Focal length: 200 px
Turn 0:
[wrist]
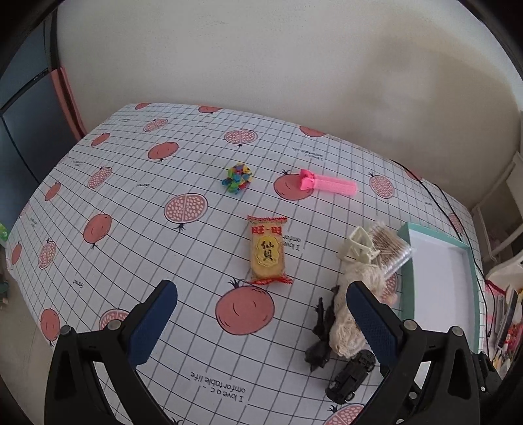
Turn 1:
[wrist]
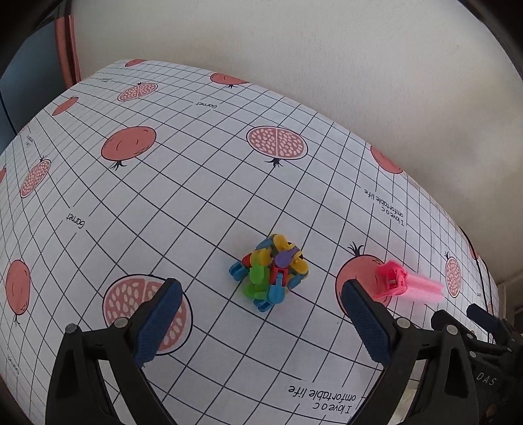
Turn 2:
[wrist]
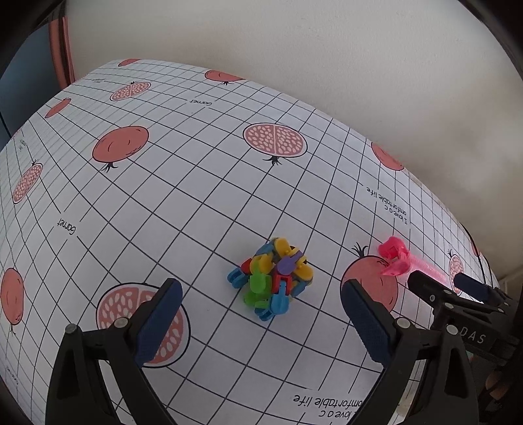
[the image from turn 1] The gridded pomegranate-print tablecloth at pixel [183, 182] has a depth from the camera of 6.7in.
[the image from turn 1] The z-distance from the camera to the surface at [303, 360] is 4.8in.
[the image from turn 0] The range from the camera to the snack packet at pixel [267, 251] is 9.7in.
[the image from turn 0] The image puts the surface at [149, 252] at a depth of 10.2in.
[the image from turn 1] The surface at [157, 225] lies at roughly 5.8in from the camera.
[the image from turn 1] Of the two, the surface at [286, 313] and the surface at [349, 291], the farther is the surface at [286, 313].
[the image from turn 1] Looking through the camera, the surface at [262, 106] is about 9.9in away.
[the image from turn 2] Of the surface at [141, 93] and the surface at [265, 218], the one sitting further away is the surface at [141, 93].
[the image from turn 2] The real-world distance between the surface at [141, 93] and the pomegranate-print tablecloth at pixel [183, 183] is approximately 8.2in.
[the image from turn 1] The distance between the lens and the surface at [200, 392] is 3.9in.
